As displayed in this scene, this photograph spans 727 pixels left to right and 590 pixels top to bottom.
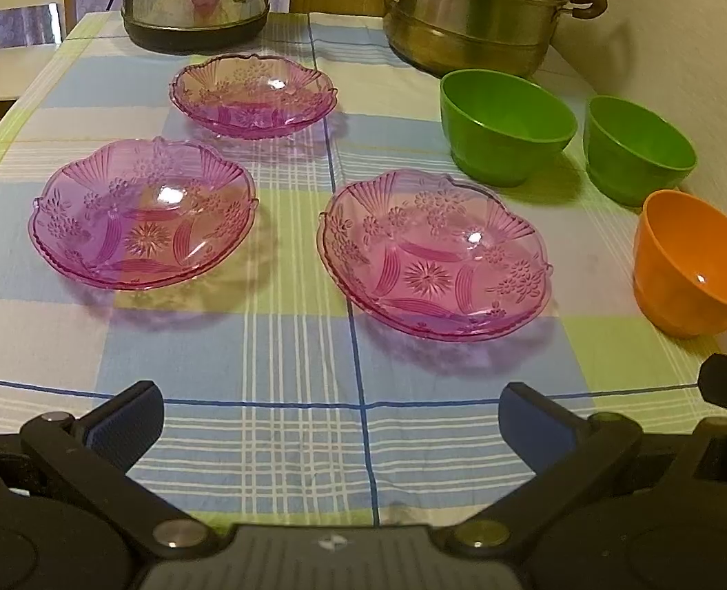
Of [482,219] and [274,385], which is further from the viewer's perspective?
[482,219]

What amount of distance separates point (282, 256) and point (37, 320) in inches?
7.62

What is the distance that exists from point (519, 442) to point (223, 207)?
1.064 feet

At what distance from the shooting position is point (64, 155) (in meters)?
0.433

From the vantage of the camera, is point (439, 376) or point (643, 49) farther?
point (643, 49)

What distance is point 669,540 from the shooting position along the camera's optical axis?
2.15 inches

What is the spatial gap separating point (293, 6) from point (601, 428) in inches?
33.09

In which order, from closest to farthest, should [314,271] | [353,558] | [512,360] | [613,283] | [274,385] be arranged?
[353,558] < [274,385] < [512,360] < [314,271] < [613,283]

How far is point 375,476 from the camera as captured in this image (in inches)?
11.31

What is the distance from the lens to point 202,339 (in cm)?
33.2

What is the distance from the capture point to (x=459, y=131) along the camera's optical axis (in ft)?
1.487

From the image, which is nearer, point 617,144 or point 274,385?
point 274,385

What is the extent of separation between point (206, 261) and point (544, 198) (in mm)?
339

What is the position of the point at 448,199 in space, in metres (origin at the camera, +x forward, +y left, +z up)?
(0.425, -0.073, 0.080)

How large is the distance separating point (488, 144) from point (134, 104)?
1.262 ft

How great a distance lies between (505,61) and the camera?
1.996ft

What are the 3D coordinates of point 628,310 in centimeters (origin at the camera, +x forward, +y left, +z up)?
(40.7, -23.1, -1.7)

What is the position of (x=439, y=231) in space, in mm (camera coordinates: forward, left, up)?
(426, -64, 53)

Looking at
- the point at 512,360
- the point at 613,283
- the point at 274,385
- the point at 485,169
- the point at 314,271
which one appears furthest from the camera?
the point at 485,169

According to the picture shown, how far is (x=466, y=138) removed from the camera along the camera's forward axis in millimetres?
452

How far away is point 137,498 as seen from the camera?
67mm

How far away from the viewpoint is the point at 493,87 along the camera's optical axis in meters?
0.518

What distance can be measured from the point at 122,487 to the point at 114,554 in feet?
0.057
